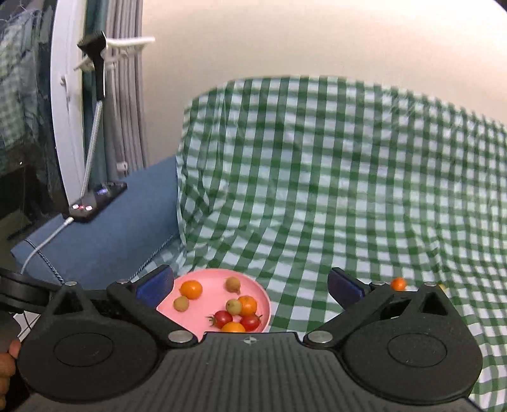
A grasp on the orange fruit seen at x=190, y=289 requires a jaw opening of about 4.1 cm.
